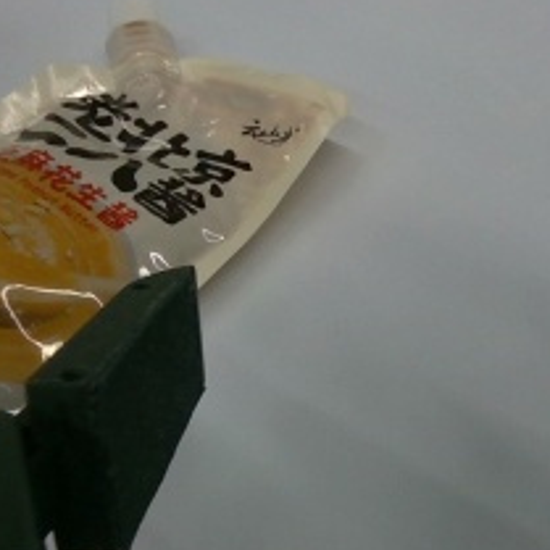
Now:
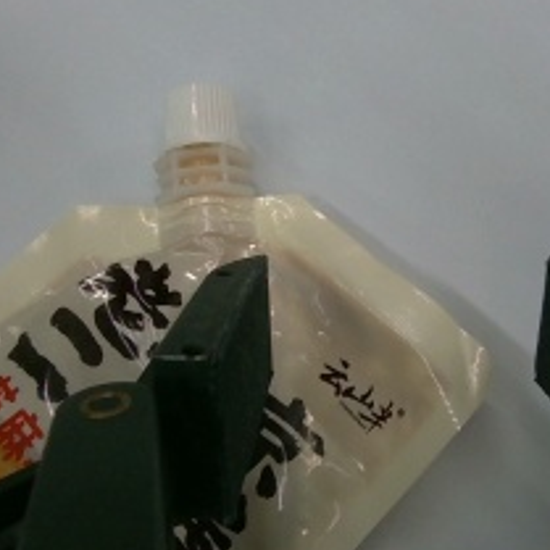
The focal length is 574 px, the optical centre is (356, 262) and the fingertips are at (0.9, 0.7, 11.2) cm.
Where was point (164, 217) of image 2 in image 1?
[116, 73]
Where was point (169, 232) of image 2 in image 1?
[122, 78]
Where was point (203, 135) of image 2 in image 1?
[142, 18]
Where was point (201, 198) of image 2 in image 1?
[145, 52]
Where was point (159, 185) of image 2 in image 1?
[109, 53]
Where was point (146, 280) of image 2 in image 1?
[110, 102]
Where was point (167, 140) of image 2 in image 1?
[113, 24]
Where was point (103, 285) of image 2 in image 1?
[78, 107]
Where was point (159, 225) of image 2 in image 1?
[113, 77]
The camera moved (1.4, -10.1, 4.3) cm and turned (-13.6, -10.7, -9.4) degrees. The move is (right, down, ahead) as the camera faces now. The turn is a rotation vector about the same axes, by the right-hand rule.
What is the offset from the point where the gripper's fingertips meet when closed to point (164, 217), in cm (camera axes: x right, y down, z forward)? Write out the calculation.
In image 1: (116, 73)
Lens distortion: small
With the camera's turn undone = (116, 73) rotated by (13.6, 10.7, 9.4) degrees = (260, -110)
Disparity in y = -110 − 217 = -327 px
Pixels from centre = -110 − 262 = -372 px
Depth = (focal length × move down − pixels from centre × move ahead) ÷ disparity = (574 × (-10.1) − (-372) × 4.3) ÷ (-327) = (-5797.4 − (-1599.6)) ÷ (-327) = -4197.8 ÷ (-327) = 12.8 cm
Right of the camera = (x − centre x) × depth ÷ focal length = (164 − 356) × 12.8 ÷ 574 = -4.3 cm
Down from the camera = (y − centre y) × depth ÷ focal length = (217 − 262) × 12.8 ÷ 574 = -1.0 cm
Offset = (right, down, depth) − fingertips = (-4.3, -1.0, 12.8) − (0.9, 0.7, 11.2) = (-5.2, -1.7, 1.6) cm
Would the fingertips close on that exact spot? no
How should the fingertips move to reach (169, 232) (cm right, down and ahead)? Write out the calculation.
In image 1: (122, 78)
Lens distortion: small
With the camera's turn undone = (122, 78) rotated by (13.6, 10.7, 9.4) degrees = (266, -103)
Disparity in y = -103 − 232 = -335 px
Pixels from centre = -103 − 262 = -365 px
Depth = (focal length × move down − pixels from centre × move ahead) ÷ disparity = (574 × (-10.1) − (-365) × 4.3) ÷ (-335) = (-5797.4 − (-1569.5)) ÷ (-335) = -4227.9 ÷ (-335) = 12.6 cm
Right of the camera = (x − centre x) × depth ÷ focal length = (169 − 356) × 12.6 ÷ 574 = -4.1 cm
Down from the camera = (y − centre y) × depth ÷ focal length = (232 − 262) × 12.6 ÷ 574 = -0.7 cm
Offset = (right, down, depth) − fingertips = (-4.1, -0.7, 12.6) − (0.9, 0.7, 11.2) = (-5.0, -1.4, 1.4) cm
Would the fingertips close on that exact spot? no
